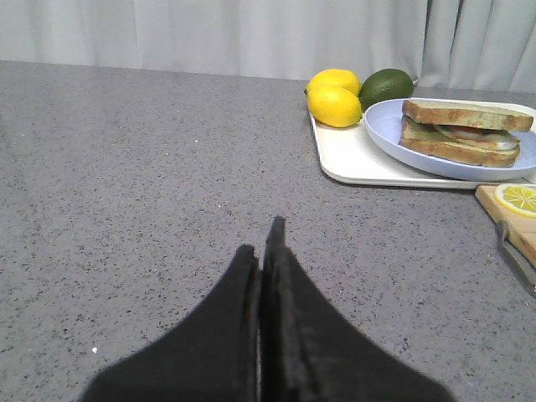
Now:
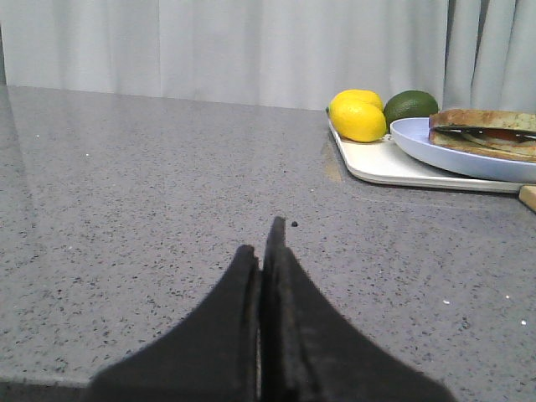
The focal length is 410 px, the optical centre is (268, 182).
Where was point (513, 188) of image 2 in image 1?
[471, 186]
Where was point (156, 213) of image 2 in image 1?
[144, 232]
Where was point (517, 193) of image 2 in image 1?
[474, 190]
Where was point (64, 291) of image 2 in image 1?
[71, 329]
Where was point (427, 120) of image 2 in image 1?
[401, 103]
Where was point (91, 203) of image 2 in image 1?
[84, 222]
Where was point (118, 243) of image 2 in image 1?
[112, 271]
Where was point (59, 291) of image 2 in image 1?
[66, 329]
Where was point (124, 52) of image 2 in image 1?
[98, 22]
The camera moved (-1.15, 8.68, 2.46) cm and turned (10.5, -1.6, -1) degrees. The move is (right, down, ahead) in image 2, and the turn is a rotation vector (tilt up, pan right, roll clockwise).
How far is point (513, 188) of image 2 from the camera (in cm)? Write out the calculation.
In image 1: (471, 186)
Lens distortion: small
Without the rotation = (471, 186) rotated by (-10.5, 1.6, 1) degrees = (489, 267)
Disparity in y = 267 − 188 = 79 px
Pixels from centre = 267 − 182 = 85 px
Depth = (focal length × move down − pixels from centre × move ahead) / disparity = (410 × 8.68 − 85 × 2.46) / 79 = (3558.8 − 209.1) / 79 = 3349.7 / 79 = 42.4 cm
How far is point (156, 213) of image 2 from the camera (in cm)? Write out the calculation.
In image 1: (144, 232)
Lens distortion: small
Without the rotation = (144, 232) rotated by (-10.5, 1.6, 1) degrees = (150, 308)
Disparity in y = 308 − 213 = 95 px
Pixels from centre = 308 − 182 = 126 px
Depth = (focal length × move down − pixels from centre × move ahead) / disparity = (410 × 8.68 − 126 × 2.46) / 95 = (3558.8 − 309.96) / 95 = 3248.84 / 95 = 34.2 cm
